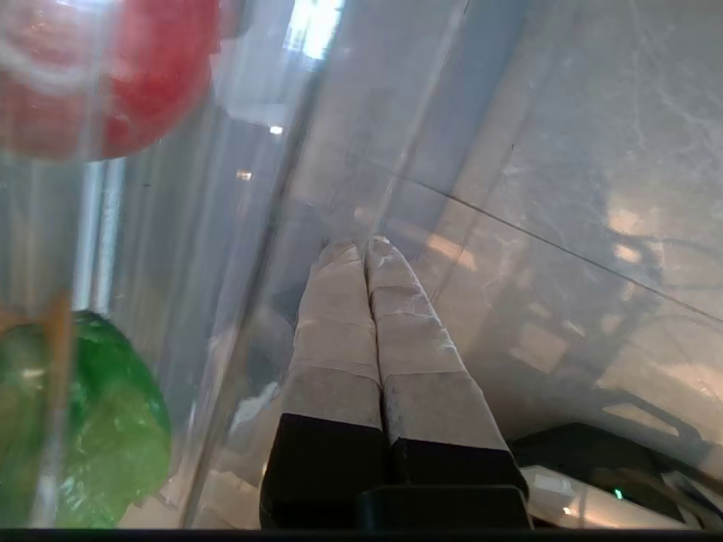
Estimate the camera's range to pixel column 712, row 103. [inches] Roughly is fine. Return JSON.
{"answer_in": 32}
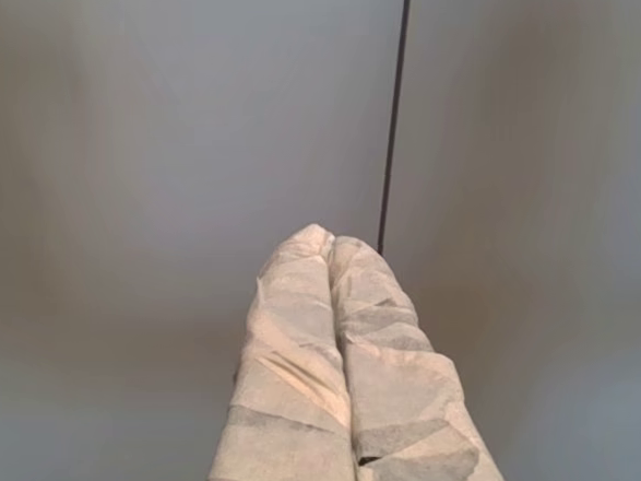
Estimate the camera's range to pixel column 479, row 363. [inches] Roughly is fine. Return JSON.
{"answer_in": 27}
